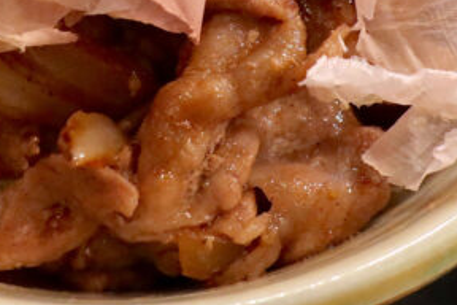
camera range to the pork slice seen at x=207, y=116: 23.1 cm.
